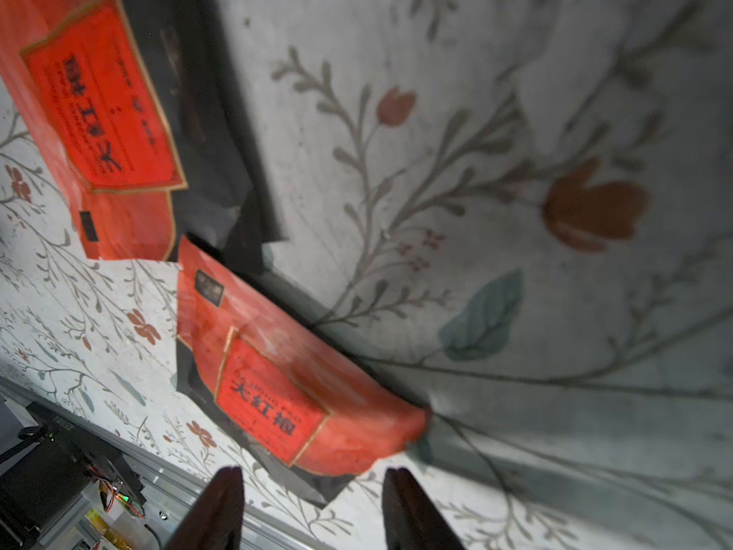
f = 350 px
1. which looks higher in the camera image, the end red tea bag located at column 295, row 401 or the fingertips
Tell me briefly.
The end red tea bag located at column 295, row 401 is higher in the camera image.
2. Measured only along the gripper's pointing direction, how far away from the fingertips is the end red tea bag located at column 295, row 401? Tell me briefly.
Roughly 2.0 centimeters.
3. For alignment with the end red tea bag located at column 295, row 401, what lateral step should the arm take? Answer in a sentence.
I'd say 0.7 centimeters to the left.
